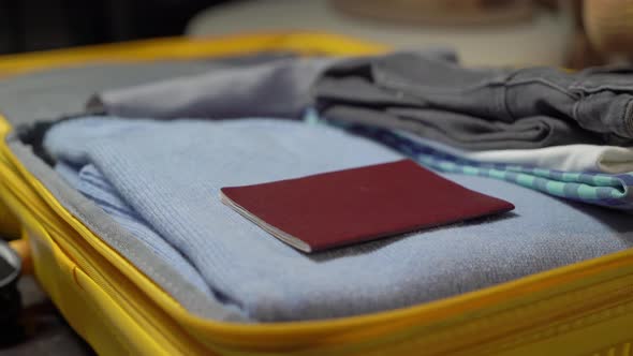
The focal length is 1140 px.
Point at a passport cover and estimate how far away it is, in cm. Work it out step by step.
Location: (357, 205)
Edges: (224, 203), (512, 205)
Span in pixels = √((512 − 224)² + (205 − 203)²) = 288 px
Real span ≈ 14.8 cm
Distance from the camera = focal length × real span / span in pixels = 1140 × 14.8 / 288 = 58.6 cm
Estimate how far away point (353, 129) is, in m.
0.745
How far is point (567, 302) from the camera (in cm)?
54.1
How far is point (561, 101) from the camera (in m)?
0.611
